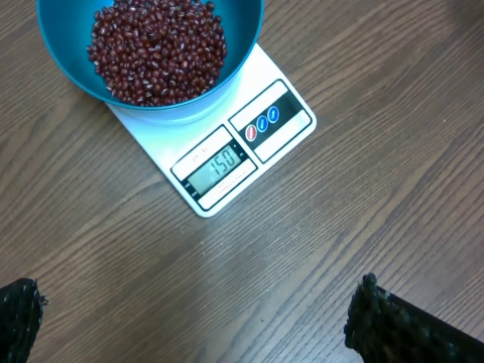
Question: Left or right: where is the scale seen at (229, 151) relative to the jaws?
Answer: right

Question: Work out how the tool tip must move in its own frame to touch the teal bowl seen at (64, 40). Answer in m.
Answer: 0.107 m left / 0.060 m up / 0.207 m forward

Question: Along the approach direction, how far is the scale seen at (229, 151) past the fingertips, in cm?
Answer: 22.6 cm

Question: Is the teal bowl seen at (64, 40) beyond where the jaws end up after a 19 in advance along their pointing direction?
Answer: nope

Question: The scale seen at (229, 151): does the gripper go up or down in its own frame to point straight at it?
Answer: down

